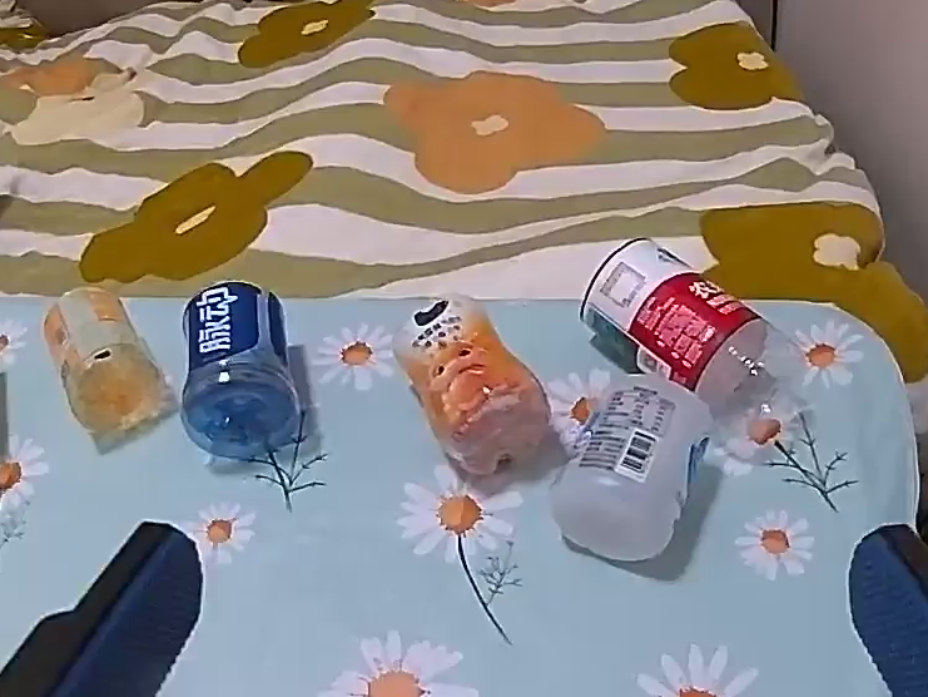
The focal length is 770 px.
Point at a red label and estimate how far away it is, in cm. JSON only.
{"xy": [689, 316], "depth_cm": 40.6}
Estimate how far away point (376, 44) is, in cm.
111.3
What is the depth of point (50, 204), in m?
0.935
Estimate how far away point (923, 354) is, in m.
0.584
